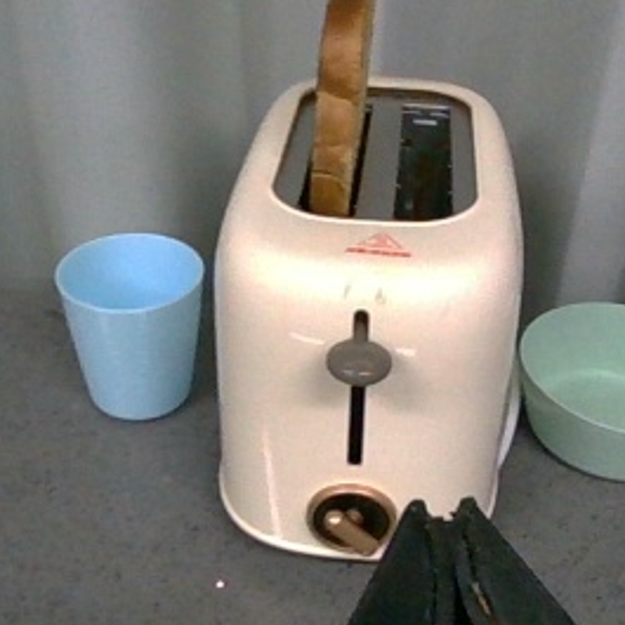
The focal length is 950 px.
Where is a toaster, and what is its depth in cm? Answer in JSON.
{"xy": [362, 324], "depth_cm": 35.5}
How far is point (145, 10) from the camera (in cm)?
51.9
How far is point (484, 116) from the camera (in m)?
0.48
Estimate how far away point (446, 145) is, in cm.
47.2
